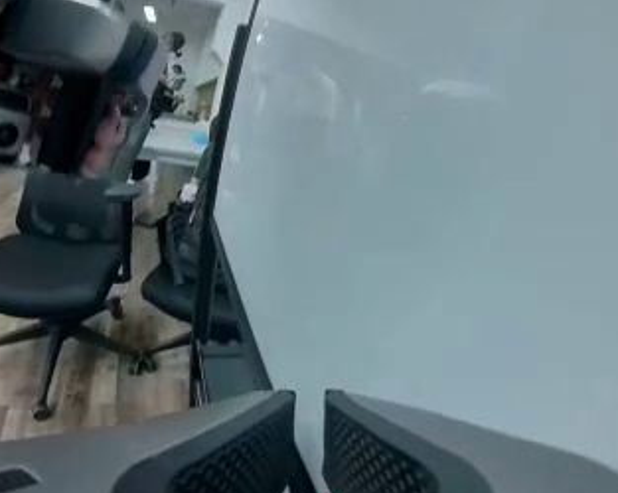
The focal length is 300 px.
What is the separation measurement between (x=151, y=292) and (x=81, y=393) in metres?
0.537

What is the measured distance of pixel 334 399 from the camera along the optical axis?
0.314 feet

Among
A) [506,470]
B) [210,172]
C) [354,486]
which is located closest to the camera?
[506,470]

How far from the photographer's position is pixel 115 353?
1.164 m

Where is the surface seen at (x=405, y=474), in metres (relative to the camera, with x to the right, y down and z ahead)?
(0.025, 0.059, 0.064)

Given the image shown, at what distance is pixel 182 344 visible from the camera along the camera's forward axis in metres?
1.239

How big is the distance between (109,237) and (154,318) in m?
0.457

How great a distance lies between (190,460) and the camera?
6.3 cm

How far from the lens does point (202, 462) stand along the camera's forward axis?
6.6 cm

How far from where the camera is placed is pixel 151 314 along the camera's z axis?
136.5 centimetres

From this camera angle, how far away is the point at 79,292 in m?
0.837

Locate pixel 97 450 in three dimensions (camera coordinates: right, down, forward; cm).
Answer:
(-5.3, 5.1, 5.7)

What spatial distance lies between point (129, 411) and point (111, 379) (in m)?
0.170

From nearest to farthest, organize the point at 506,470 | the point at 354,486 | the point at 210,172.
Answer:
the point at 506,470 < the point at 354,486 < the point at 210,172

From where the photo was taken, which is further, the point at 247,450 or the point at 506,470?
the point at 247,450

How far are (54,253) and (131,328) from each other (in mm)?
495

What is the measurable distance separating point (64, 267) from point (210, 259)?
680 mm

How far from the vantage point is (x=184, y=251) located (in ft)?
3.387

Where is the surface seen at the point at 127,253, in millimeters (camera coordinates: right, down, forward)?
(-737, 26, 1110)

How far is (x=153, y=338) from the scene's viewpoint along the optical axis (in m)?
1.261

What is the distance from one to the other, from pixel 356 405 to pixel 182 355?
1.414 m

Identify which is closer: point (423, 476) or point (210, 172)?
point (423, 476)

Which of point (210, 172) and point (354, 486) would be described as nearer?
point (354, 486)
